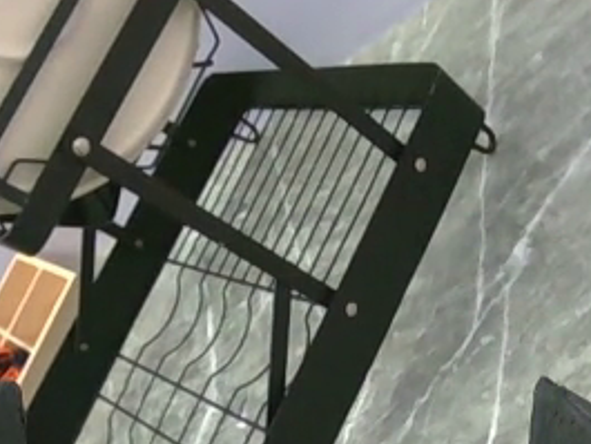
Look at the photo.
Prompt: What's the depth of the point at <373, 45> in this frame (cm)? Roughly is fine.
Response: around 73 cm

Prompt: Report the depth difference of the point at <23, 288> with respect to the point at <366, 324>. I need it in cm. Roughly is fine.
Response: around 36 cm

Prompt: Let me know the depth of the point at <279, 282>. I need it in cm. Roughly is fine.
Response: around 48 cm

